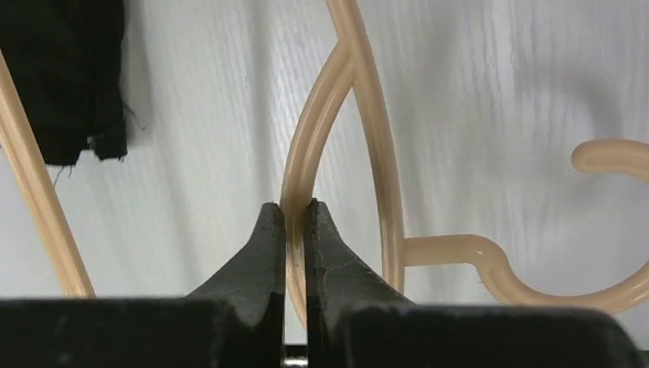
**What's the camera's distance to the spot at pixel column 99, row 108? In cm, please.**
21.6

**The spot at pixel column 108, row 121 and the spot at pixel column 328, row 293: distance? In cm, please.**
18.3

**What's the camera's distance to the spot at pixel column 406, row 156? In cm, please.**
21.3

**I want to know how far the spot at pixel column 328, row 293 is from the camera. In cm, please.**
7.9

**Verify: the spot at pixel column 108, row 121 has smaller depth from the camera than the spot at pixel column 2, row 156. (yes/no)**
Yes

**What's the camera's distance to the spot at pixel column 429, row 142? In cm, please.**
20.8

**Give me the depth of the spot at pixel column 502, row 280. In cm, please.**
20.9

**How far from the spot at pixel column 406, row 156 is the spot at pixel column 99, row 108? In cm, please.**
14.3

